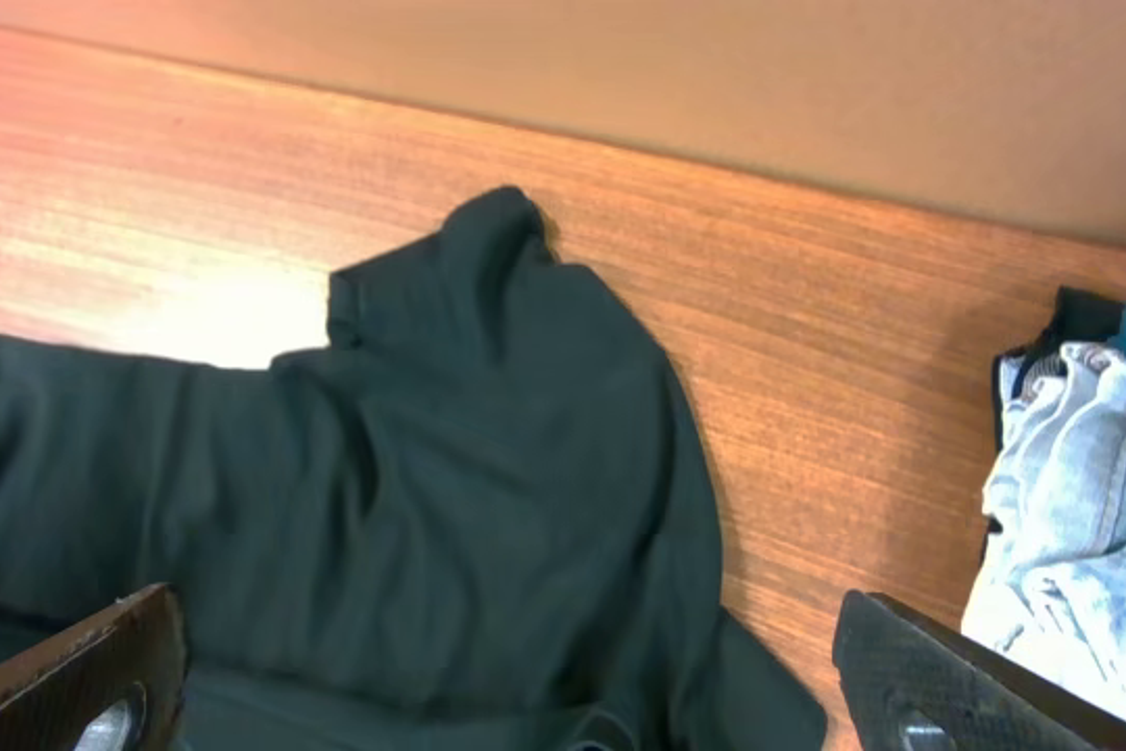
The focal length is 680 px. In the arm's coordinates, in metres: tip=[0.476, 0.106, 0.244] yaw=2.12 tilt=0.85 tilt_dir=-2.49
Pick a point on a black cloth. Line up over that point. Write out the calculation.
Black cloth: at (413, 503)
Spot straight below the gripper: (586, 657)
Offset right in the picture ≈ -0.090 m
Offset up in the picture ≈ 0.076 m
Picture right, in the arm's axes = (cos(yaw), sin(yaw)) = (cos(2.12), sin(2.12)) = (-0.522, 0.853)
Picture up, in the arm's axes = (-sin(yaw), cos(yaw)) = (-0.853, -0.522)
Move = offset right × picture right + offset up × picture up = -0.090 × (-0.522, 0.853) + 0.076 × (-0.853, -0.522) = (-0.018, -0.116) m
New position = tip + move = (0.476, 0.106) + (-0.018, -0.116) = (0.458, -0.010) m
Length of the move = √((-0.018)² + (-0.116)²) = 0.117 m
Already lined up (within 0.02 m)? 0.117 ≥ 0.02, so no
